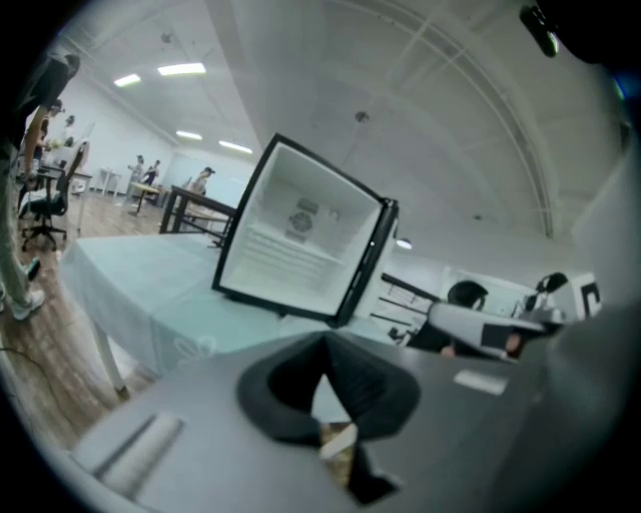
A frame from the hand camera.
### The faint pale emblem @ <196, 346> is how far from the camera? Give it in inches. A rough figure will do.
8

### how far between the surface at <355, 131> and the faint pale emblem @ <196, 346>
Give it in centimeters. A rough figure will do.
264

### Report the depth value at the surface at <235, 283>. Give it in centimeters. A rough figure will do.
38

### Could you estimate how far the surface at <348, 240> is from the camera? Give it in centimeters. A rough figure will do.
56

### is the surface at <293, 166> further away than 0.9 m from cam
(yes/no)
no

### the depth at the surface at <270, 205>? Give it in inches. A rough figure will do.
21

